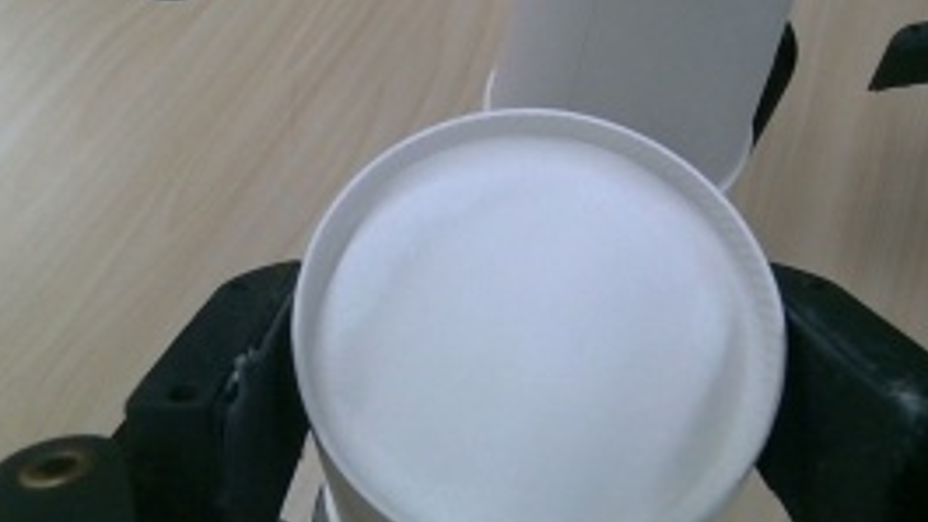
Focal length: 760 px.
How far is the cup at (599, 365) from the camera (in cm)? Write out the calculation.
Real size ~ 5.2 cm
Endpoints: (312, 428), (781, 326)
Size in the image = sqrt((781 - 312)**2 + (428 - 326)**2) = 480 px
Distance from the camera = focal length * real size / size in the image = 760 * 5.2 / 480 = 8.2 cm
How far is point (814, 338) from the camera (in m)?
0.081
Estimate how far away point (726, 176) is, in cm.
19.9
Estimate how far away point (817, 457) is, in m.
0.081
